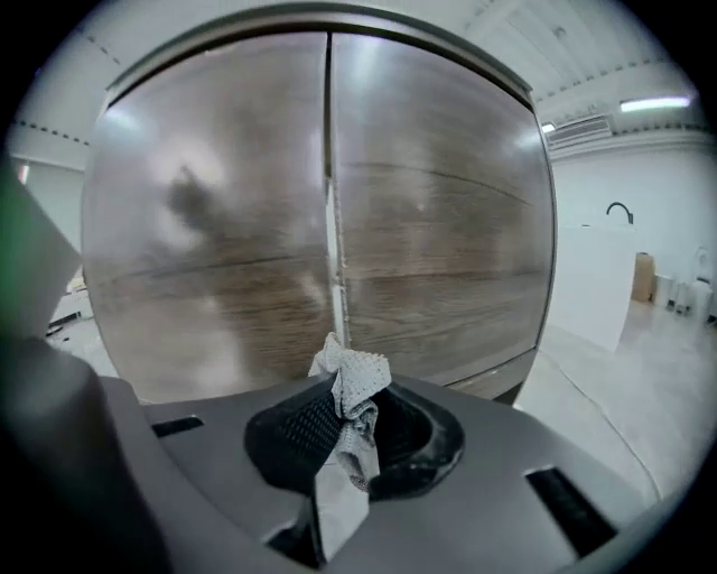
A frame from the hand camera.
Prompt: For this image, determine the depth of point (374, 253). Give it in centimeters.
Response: About 31.5 cm

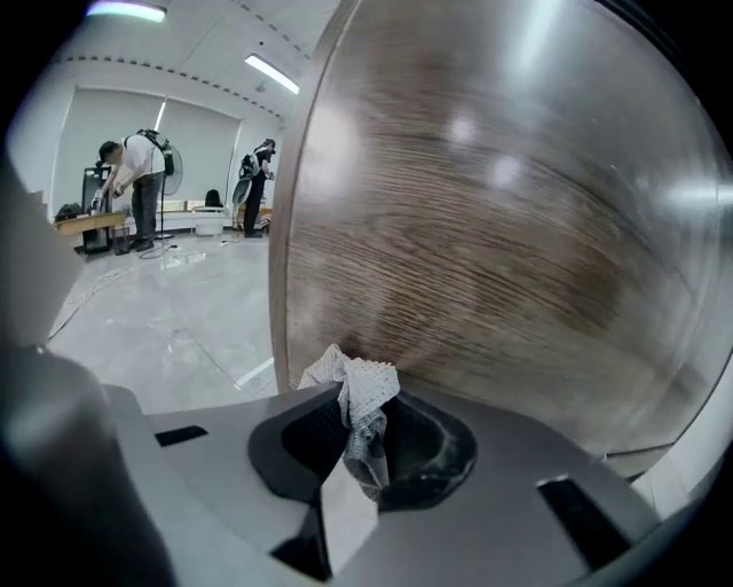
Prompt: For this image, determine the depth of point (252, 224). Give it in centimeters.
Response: About 241.1 cm

